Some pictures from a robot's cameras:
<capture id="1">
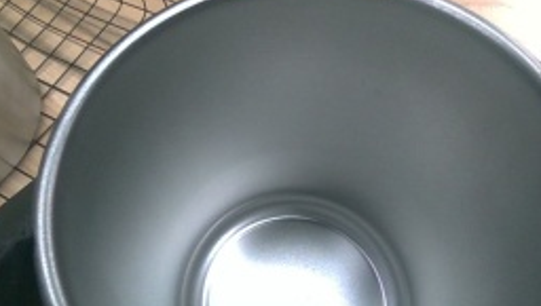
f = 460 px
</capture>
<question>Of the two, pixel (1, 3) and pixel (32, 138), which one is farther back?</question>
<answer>pixel (1, 3)</answer>
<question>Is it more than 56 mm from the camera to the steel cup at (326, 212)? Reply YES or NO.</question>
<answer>YES.</answer>
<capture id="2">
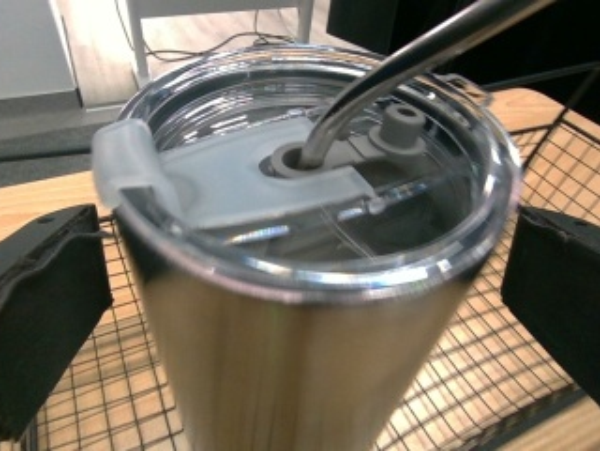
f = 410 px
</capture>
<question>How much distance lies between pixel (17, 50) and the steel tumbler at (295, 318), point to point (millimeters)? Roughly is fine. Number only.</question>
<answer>1729</answer>
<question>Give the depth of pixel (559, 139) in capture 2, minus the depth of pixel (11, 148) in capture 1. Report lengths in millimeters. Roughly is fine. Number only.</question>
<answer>252</answer>
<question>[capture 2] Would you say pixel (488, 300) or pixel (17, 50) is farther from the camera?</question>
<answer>pixel (17, 50)</answer>
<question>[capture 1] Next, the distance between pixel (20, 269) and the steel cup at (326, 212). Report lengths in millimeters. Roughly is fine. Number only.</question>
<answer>70</answer>
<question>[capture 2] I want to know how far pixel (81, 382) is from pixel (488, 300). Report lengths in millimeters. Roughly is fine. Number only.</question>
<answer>247</answer>
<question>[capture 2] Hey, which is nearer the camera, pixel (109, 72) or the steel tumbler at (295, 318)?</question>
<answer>steel tumbler at (295, 318)</answer>
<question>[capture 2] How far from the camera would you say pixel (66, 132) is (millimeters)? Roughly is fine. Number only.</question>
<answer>1417</answer>
